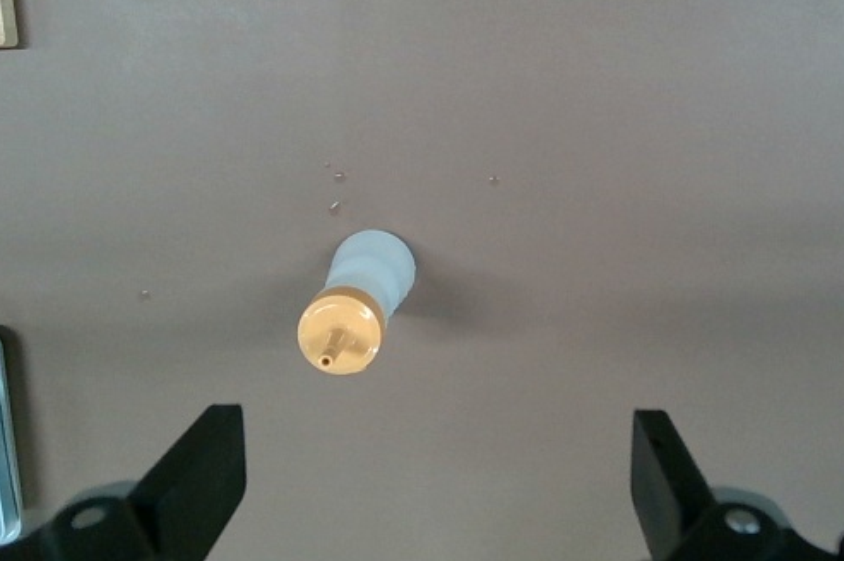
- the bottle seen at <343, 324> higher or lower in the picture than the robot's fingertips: Higher
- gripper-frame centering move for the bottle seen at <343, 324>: Left by 3 in, down by 2 in
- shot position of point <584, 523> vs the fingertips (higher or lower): Lower
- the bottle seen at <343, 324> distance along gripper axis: 10 in
